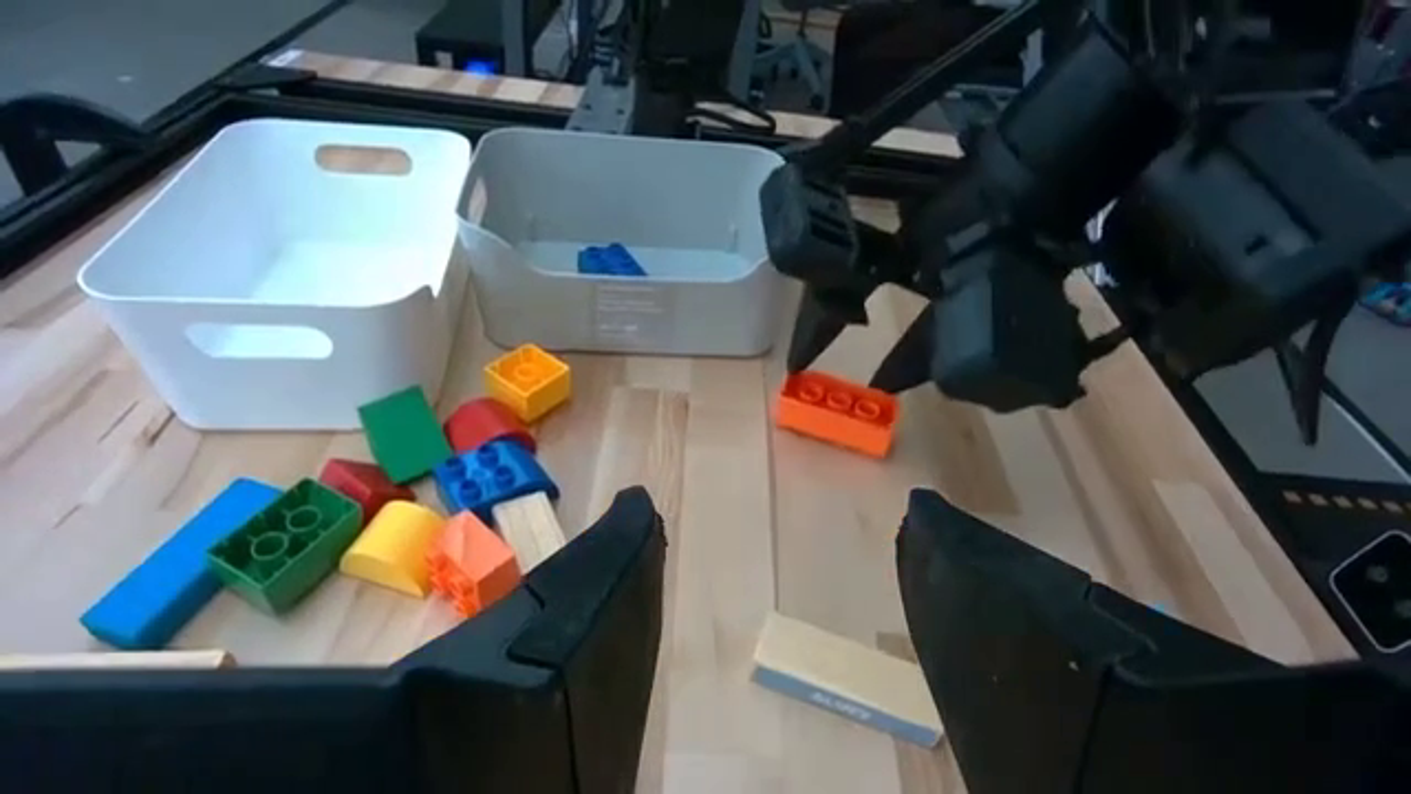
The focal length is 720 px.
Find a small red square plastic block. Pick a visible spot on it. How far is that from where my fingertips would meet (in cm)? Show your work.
Where the fingertips would meet: at (778, 528), depth ~ 11.0 cm
Small red square plastic block: at (841, 411), depth ~ 38.1 cm
Forward = object depth - fingertip depth = 38.1 - 11.0 = 27.1 cm
Right of the fingertips ~ 5.8 cm
Down from the fingertips ~ -1.5 cm
Total distance = sqrt(forward**2 + right**2 + down**2) = sqrt(27.1**2 + 5.8**2 + (-1.5)**2) = 27.8 cm
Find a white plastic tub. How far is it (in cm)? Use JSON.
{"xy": [276, 285], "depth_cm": 43.7}
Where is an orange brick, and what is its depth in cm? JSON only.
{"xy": [472, 563], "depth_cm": 27.5}
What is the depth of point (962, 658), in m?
0.083
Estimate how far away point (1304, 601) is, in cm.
34.8
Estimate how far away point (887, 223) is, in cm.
61.1
